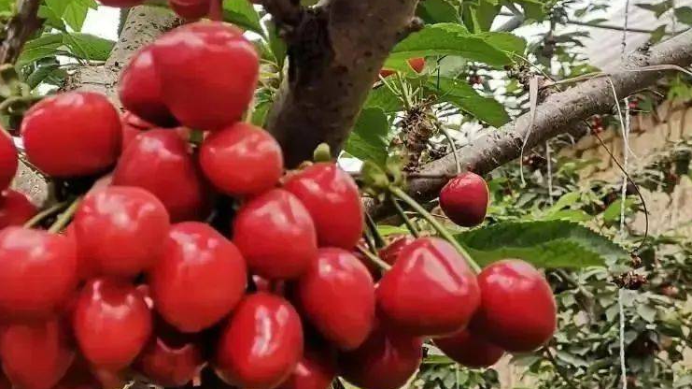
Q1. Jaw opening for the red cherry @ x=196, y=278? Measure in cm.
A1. Around 2.5 cm, I'd say.

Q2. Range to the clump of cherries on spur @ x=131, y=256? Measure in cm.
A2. About 30.9 cm.

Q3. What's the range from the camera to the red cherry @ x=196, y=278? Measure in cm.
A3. The red cherry @ x=196, y=278 sits about 31.3 cm away.

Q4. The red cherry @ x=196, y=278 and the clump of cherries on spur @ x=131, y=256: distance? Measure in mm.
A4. 16 mm or so.

